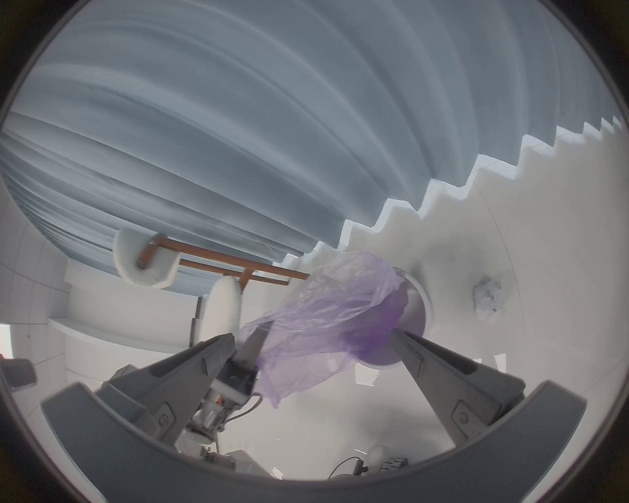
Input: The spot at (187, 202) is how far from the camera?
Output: roughly 48.8 cm
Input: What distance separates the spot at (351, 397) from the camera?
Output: roughly 50.3 cm
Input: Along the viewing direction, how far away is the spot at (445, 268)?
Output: roughly 44.0 cm
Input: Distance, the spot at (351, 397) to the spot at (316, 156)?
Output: roughly 80.8 cm
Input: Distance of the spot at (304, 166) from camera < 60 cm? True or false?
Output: true
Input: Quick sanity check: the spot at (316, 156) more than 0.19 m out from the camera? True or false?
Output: true
